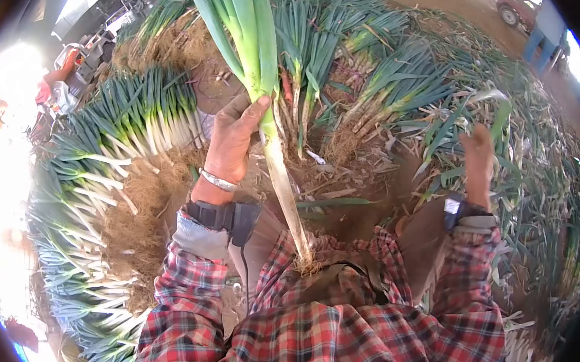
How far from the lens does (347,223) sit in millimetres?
842

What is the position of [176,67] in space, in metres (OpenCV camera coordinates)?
(-0.864, -0.869, 1.257)

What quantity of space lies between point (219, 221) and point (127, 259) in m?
0.834

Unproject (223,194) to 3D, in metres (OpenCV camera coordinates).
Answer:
(-0.087, 0.018, 0.266)

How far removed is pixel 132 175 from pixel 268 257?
0.759 metres

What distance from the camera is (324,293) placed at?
0.322m

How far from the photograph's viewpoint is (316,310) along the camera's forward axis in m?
0.208

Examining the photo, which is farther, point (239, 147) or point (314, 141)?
point (314, 141)

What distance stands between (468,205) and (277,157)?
0.335 metres

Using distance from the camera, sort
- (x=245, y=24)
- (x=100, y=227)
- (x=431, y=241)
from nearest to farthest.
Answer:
1. (x=245, y=24)
2. (x=431, y=241)
3. (x=100, y=227)

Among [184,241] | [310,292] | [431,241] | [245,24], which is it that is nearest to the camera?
[245,24]

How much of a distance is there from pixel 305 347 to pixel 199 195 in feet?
0.720

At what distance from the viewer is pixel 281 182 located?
1.056 feet

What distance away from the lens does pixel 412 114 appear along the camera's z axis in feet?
3.055

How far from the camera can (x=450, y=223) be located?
29.0 centimetres

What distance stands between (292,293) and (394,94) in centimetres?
102.3

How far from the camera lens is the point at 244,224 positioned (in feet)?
0.893

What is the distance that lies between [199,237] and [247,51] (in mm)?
242

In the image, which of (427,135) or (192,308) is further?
(427,135)

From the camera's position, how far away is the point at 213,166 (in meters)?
0.246

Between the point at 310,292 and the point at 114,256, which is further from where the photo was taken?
the point at 114,256

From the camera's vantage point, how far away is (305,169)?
0.937m

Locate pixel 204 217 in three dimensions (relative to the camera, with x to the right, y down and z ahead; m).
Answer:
(-0.109, 0.046, 0.249)
